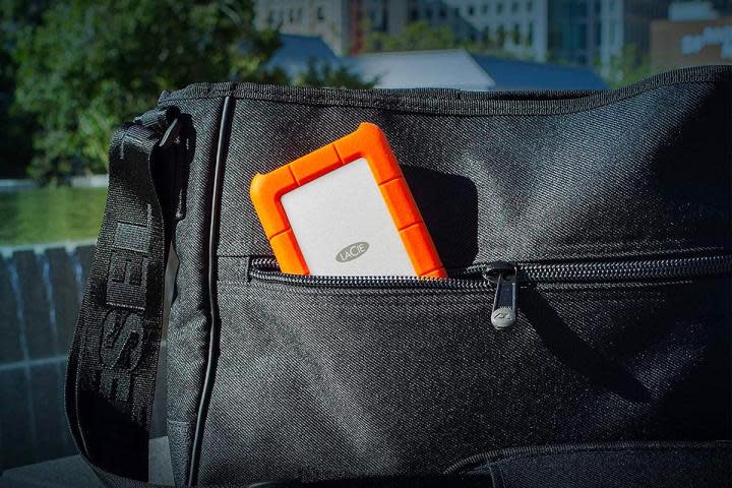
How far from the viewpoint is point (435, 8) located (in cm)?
1809

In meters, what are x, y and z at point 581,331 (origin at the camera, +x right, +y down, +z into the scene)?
(0.21, 0.08, 0.79)

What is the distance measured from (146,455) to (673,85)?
671 millimetres

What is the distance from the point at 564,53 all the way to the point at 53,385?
19.0 m

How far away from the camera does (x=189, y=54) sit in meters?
6.47

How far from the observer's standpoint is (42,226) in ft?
12.9

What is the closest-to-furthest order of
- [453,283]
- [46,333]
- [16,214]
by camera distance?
[453,283] < [46,333] < [16,214]

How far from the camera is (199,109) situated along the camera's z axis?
859mm

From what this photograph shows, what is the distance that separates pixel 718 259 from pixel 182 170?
1.78 feet

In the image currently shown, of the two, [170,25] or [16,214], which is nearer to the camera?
[16,214]

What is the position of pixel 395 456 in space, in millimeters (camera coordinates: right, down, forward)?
(29, 208, 814)

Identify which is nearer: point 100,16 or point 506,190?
point 506,190

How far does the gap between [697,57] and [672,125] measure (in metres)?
7.80

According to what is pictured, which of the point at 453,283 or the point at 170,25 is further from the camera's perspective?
the point at 170,25

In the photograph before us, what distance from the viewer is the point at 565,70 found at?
11.4 ft

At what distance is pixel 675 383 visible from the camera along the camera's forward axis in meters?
0.81

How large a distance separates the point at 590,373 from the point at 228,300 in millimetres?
367

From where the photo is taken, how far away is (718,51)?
7.04 meters

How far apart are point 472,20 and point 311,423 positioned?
16.8m

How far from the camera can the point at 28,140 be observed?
27.6 ft

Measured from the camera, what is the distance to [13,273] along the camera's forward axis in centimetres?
162

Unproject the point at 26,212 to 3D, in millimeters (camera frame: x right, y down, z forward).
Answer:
(-1891, -173, 4641)

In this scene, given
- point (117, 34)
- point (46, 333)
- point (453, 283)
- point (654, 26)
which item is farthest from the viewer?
point (654, 26)
